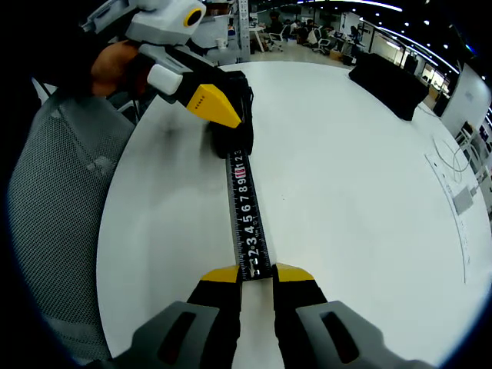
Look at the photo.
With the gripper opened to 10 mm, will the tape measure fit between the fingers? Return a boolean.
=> false
